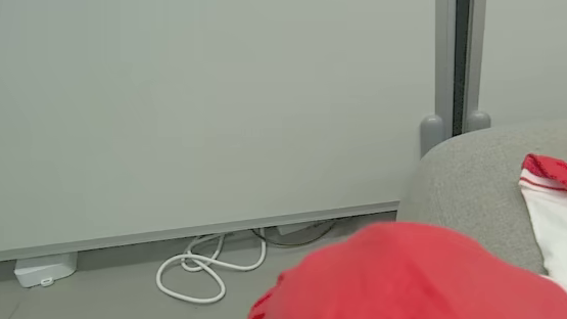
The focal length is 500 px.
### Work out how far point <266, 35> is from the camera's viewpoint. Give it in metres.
About 0.755 metres from the camera.

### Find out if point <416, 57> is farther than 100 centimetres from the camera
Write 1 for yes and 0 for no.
0

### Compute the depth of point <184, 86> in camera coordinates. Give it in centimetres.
Approximately 79.9 centimetres.

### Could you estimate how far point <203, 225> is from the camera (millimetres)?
922 millimetres, roughly.

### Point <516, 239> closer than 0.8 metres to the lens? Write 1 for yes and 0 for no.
1

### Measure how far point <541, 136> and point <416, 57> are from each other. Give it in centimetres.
Estimated: 32.2 centimetres.

